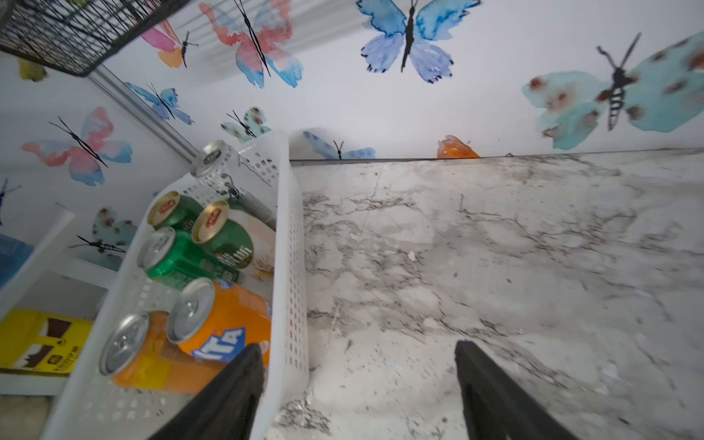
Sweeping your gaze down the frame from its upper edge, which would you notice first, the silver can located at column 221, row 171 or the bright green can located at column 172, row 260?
the silver can
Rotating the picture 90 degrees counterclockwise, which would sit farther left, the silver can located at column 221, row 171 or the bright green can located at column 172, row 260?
the silver can
